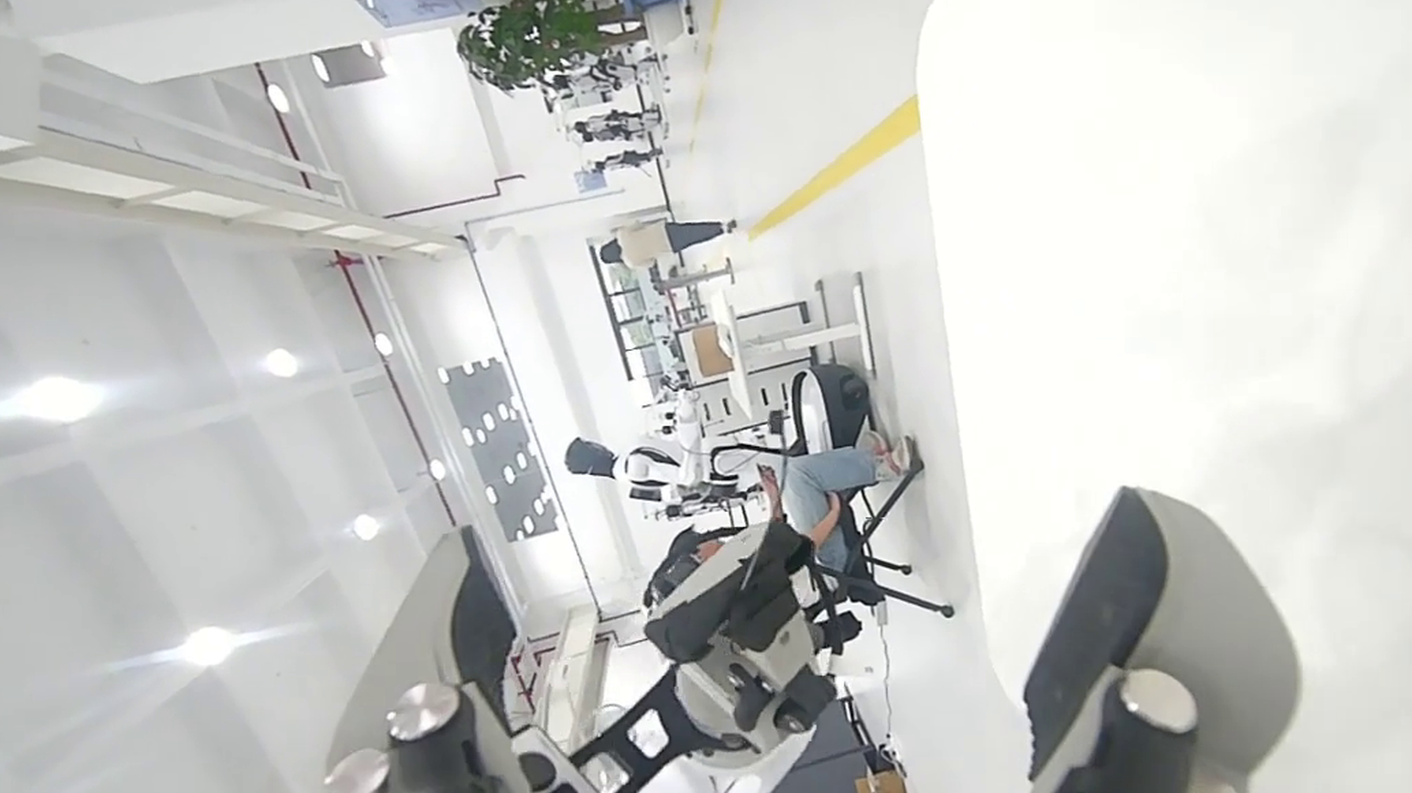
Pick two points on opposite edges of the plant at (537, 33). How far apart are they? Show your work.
Physical size ≈ 104.8 cm
Endpoints: (469, 68), (591, 7)
Size in the image = √((591 - 469)² + (68 - 7)²) = 136 px
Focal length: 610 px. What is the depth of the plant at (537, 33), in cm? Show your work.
Distance = focal length × physical size / size in the image = 610 × 104.8 / 136 = 470.1 cm
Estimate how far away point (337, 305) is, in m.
5.995
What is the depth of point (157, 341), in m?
4.096
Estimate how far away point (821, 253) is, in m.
3.119
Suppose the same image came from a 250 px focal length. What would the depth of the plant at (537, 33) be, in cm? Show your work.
Distance = focal length × physical size / size in the image = 250 × 104.8 / 136 = 192.6 cm
